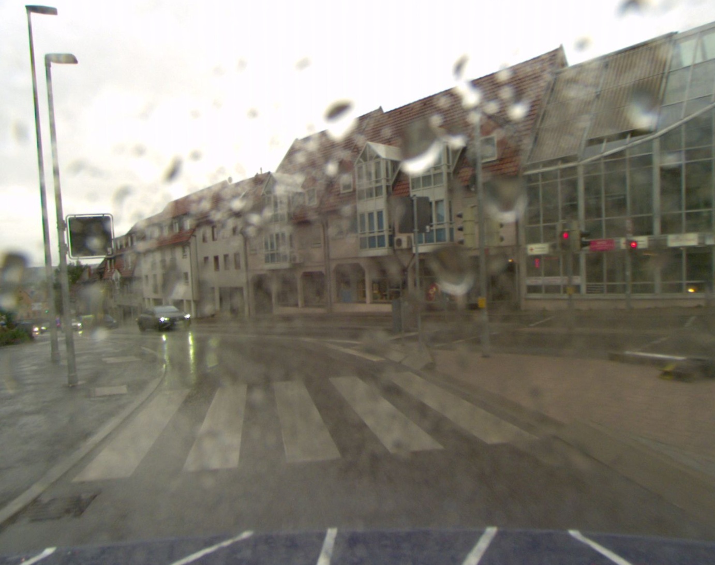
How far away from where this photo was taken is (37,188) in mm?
12947

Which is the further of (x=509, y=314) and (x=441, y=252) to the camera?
(x=441, y=252)

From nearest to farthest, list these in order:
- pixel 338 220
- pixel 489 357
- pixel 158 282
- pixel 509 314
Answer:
1. pixel 489 357
2. pixel 509 314
3. pixel 338 220
4. pixel 158 282

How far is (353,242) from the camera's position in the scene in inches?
1168

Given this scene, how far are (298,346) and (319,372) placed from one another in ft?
15.5

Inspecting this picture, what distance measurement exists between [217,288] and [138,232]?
80.5 ft

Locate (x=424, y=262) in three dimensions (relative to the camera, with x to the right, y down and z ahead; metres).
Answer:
(3.94, -1.21, 28.77)

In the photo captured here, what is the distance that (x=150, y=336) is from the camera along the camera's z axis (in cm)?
2308

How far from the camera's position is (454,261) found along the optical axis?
81.1 feet

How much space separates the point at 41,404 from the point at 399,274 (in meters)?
30.1

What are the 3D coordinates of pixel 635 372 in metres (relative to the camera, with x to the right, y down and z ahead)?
(4.52, 1.48, 7.93)

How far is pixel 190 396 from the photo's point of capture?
800 centimetres

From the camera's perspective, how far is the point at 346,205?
29595mm

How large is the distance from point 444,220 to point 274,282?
1636 centimetres

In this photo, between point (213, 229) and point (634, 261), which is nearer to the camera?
point (634, 261)

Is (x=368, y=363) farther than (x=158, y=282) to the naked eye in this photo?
No

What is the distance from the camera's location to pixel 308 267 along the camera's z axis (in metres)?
33.1

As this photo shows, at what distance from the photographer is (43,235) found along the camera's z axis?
13023 mm

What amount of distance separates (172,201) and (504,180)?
160 feet

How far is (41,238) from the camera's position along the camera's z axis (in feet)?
44.4

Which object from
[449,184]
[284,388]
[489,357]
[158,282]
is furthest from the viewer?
[158,282]

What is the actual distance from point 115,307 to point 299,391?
77.3m

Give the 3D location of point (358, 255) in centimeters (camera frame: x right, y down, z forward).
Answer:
(-3, -165, 2938)
